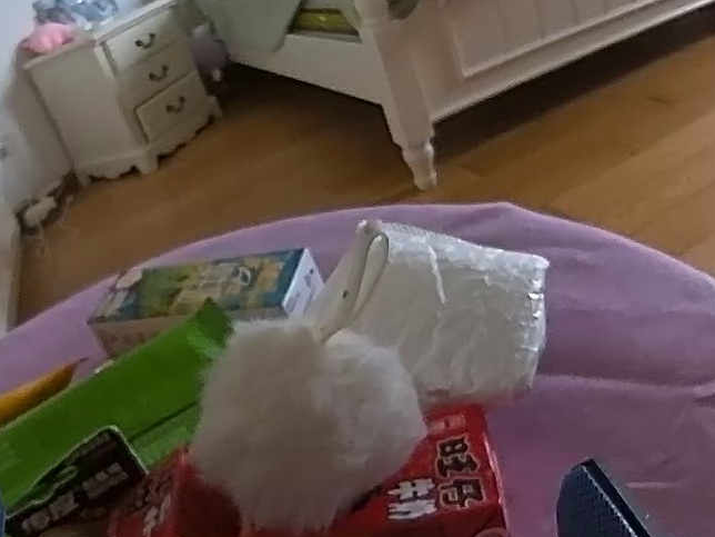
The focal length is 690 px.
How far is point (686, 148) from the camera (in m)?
1.422
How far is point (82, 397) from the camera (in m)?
0.289
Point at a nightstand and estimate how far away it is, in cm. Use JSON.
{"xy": [121, 95], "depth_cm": 260.7}
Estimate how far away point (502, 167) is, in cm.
165.6
